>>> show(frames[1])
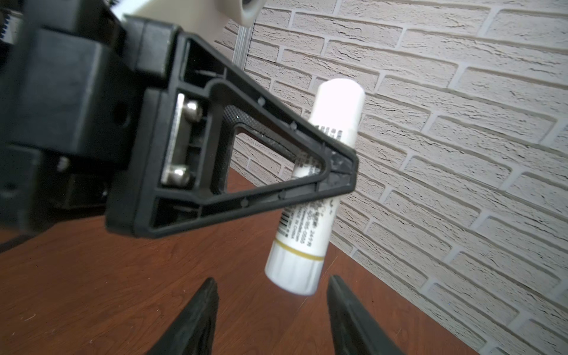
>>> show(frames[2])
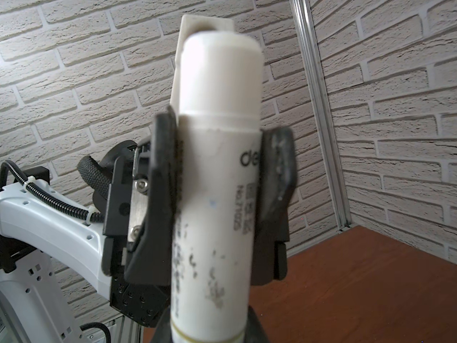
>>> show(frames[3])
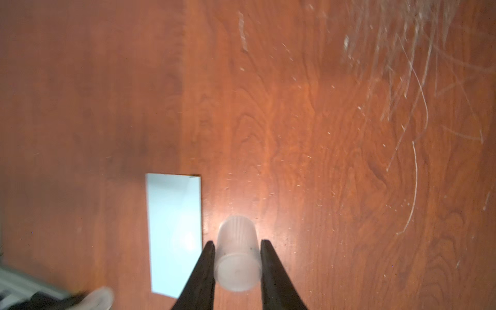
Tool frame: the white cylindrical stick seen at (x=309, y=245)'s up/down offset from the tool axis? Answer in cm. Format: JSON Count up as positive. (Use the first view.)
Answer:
{"up_cm": 2.4}
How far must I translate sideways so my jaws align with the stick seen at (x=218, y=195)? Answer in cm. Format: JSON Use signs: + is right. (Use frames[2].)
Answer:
{"right_cm": 0.4}
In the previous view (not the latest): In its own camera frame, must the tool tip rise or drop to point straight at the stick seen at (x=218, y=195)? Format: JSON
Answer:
{"answer": "up"}
